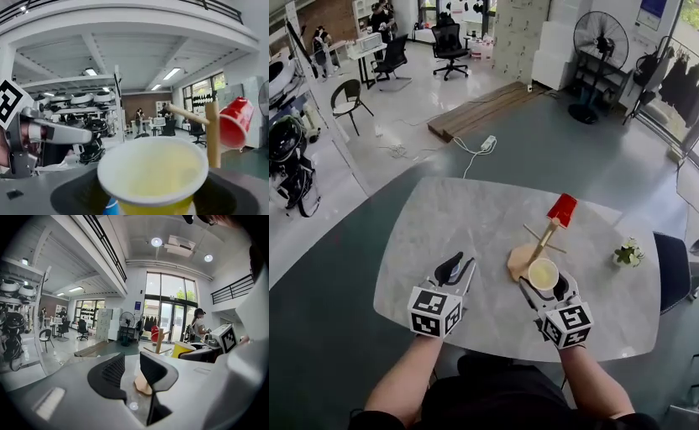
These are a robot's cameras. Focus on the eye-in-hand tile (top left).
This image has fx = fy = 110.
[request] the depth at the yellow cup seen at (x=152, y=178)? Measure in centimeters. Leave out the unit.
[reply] 7.3
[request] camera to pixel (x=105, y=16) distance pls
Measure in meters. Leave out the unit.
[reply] 1.433
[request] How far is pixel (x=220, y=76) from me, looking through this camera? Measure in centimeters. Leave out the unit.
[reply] 340.8
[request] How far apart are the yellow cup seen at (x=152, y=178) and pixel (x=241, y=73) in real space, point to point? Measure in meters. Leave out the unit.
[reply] 3.832
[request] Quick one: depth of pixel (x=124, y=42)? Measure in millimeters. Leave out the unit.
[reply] 2386
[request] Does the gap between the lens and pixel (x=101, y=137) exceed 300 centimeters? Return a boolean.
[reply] false
